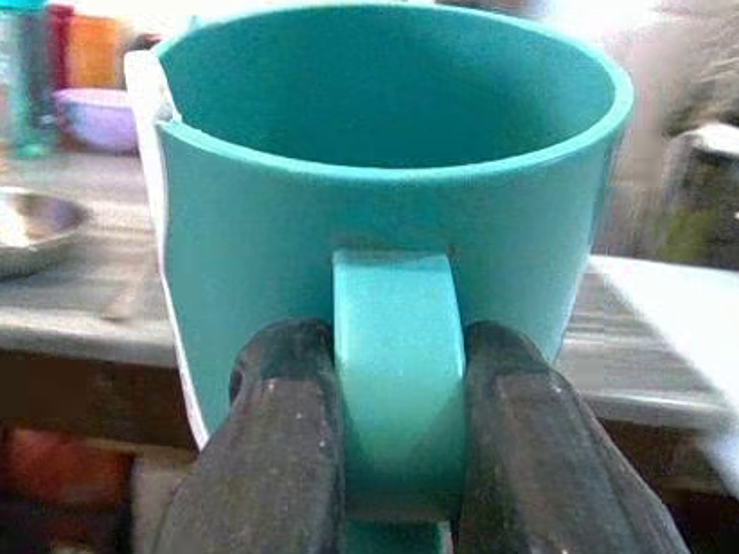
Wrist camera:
**Estimate depth: the mug at pixel x=387, y=189. Measure in inches.**
Roughly 3.3in

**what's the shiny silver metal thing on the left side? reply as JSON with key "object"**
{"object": "bowl"}

**The spot at x=117, y=268 or the spot at x=200, y=4: which one is nearer the camera?**
The spot at x=117, y=268

**Guess how far the spot at x=671, y=252 is from the lens. Measure in inches.**
Roughly 38.4in

**What is the Euclidean distance between the spot at x=671, y=252 and the mug at pixel x=387, y=189 in inches?**
Roughly 38.2in

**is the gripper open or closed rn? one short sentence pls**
It's closed around a handle.

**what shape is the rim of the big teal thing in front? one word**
Round

